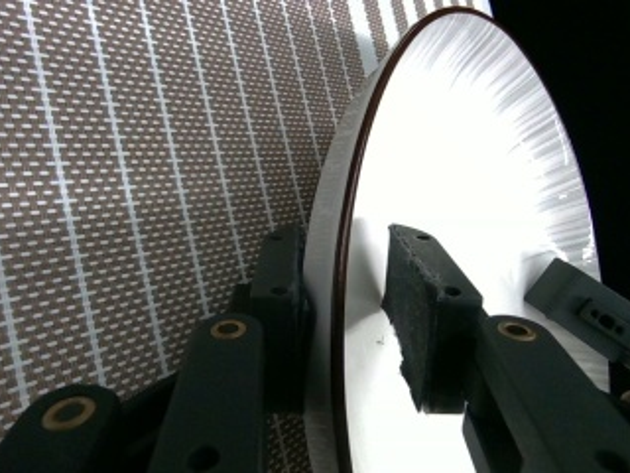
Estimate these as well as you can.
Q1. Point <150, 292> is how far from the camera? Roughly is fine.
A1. ~0.09 metres.

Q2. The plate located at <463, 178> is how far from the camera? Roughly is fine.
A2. ~0.17 metres.

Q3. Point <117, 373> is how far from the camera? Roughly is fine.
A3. ~0.09 metres.

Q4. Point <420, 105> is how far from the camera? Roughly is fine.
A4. ~0.14 metres.

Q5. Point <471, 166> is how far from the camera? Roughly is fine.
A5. ~0.17 metres.

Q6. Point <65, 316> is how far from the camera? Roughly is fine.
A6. ~0.08 metres.

